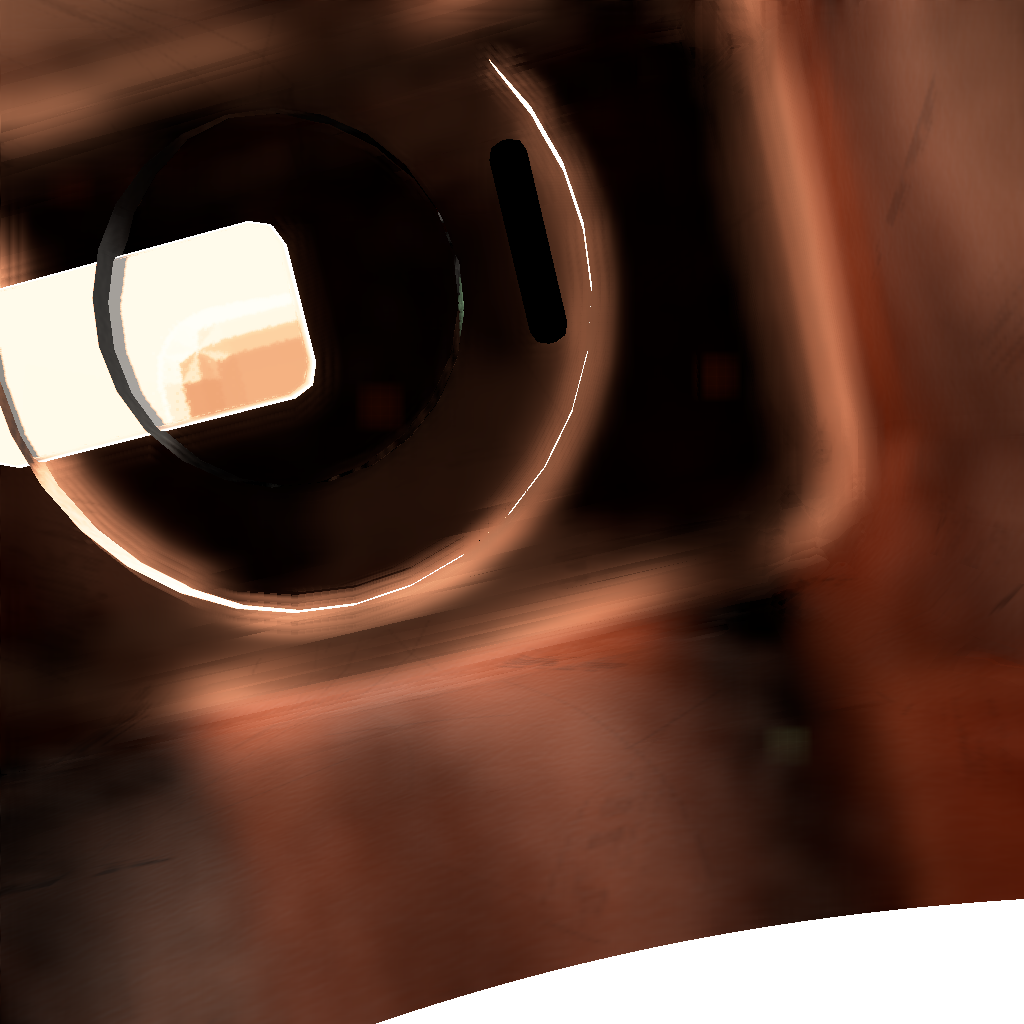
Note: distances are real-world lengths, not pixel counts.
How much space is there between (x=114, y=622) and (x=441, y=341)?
30 mm

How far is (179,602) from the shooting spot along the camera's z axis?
0.206 ft

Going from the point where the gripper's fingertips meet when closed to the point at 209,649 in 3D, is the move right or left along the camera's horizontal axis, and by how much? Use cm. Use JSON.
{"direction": "left", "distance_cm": 2.1}

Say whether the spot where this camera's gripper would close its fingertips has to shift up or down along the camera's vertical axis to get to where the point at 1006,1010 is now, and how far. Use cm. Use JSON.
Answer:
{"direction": "down", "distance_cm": 1.6}

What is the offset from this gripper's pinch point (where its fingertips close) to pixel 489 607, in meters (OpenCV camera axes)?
(-0.002, -0.010, -0.100)

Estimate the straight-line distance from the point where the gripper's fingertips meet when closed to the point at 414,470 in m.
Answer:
0.099

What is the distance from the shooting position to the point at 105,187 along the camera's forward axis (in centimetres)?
6.0

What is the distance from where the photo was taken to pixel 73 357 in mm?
62

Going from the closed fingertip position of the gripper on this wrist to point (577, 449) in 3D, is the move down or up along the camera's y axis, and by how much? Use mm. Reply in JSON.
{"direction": "up", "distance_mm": 20}

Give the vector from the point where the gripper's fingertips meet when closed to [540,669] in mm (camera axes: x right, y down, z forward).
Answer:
(1, -7, -109)

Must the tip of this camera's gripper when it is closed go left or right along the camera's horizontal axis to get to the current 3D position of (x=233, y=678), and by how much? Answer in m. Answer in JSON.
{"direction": "left", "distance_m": 0.019}

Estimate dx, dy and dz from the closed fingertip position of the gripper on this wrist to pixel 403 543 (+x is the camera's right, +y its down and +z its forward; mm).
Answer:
(-8, -14, -97)

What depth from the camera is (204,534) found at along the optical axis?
0.206 feet

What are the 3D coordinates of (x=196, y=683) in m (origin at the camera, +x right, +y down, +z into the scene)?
(-0.021, 0.011, 0.060)

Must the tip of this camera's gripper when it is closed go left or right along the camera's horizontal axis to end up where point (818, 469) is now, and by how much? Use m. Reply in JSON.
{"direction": "right", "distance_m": 0.018}

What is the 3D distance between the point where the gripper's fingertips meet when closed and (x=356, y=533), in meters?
0.098

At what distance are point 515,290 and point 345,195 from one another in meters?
0.013

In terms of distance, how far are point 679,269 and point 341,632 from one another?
0.107ft

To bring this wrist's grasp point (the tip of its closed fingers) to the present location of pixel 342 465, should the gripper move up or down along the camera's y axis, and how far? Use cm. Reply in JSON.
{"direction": "up", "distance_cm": 1.9}

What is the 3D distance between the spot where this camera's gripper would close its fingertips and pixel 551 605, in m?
0.101
